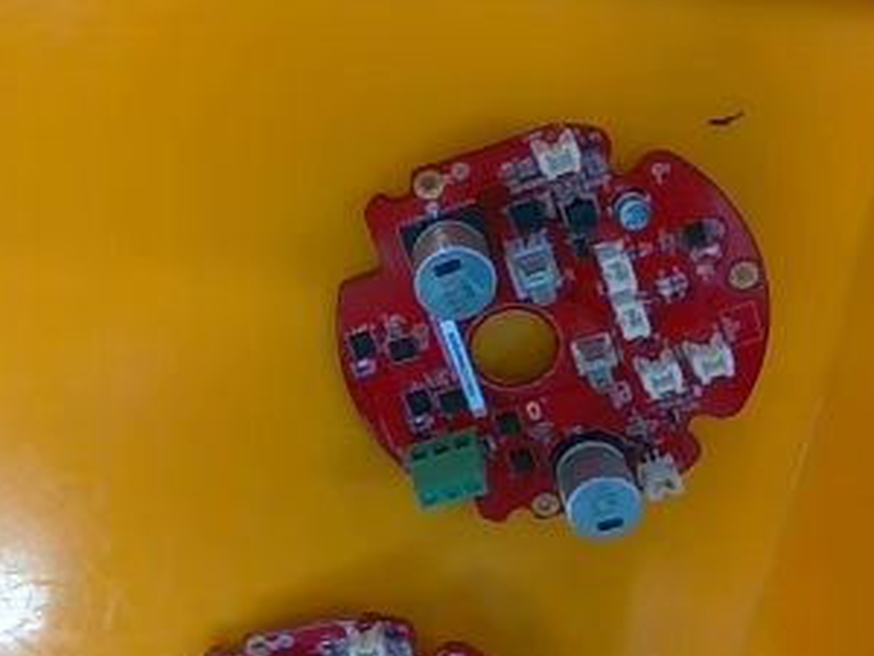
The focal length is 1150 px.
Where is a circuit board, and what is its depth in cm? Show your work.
Location: (648, 304)
Endpoints: (342, 349), (766, 289)
Apparent size = sqrt((766 - 342)^2 + (349 - 289)^2) = 428 px
Real size ≈ 9.0 cm
Depth = focal length * real size / apparent size = 1150 * 9.0 / 428 = 24.2 cm
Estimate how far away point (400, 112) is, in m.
0.236
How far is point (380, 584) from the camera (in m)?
0.276
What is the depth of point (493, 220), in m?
0.236
